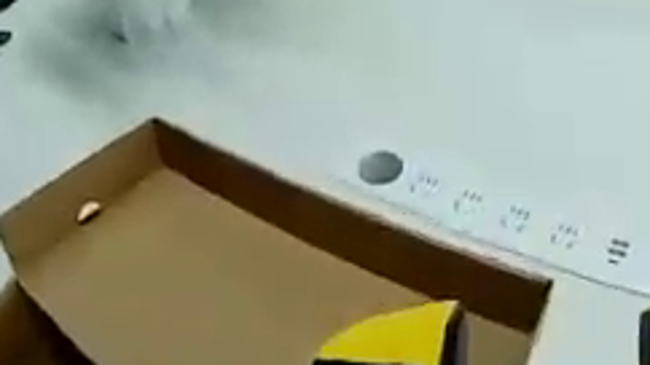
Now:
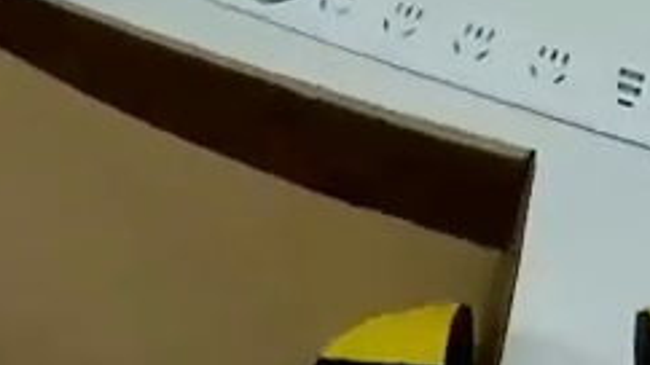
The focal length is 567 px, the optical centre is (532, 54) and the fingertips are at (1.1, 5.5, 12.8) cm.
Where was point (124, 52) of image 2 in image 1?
[283, 195]
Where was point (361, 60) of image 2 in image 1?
[438, 226]
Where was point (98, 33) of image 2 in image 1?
[265, 181]
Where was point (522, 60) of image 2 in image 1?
[546, 232]
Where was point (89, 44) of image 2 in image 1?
[258, 186]
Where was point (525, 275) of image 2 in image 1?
[535, 357]
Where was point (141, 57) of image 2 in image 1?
[295, 200]
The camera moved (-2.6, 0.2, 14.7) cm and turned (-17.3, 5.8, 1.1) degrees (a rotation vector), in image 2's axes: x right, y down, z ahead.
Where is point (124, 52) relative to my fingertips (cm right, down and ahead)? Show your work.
Same point in image 1: (283, 195)
Lens distortion: too large to triangulate
Depth by eye ≈ 16.0 cm
Right of the camera ≈ -14.2 cm
Down from the camera ≈ -0.1 cm
From the fingertips = (right, down, depth) - fingertips = (-14.2, -0.1, 16.0) - (1.1, 5.5, 12.8) = (-15.3, -5.6, 3.2) cm
Between the fingers? no
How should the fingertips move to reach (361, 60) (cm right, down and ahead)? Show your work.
Same point in image 1: (438, 226)
Lens distortion: small
Corrected for the turn = (438, 226) rotated by (17.3, -5.8, -1.1) degrees = (385, 54)
Disparity in x = 385 - 361 = 24 px
Pixels from centre = 385 - 532 = -147 px
Depth = (focal length · move right - pixels from centre · move ahead) / disparity = (567 · (-2.6) - (-147) · 14.7) / 24 = (-1474.2 - (-2160.9)) / 24 = 686.7 / 24 = 28.6 cm
Right of the camera ≈ -8.9 cm
Down from the camera ≈ 0.3 cm
From the fingertips = (right, down, depth) - fingertips = (-8.9, 0.3, 28.6) - (1.1, 5.5, 12.8) = (-10.0, -5.2, 15.8) cm
Between the fingers? no
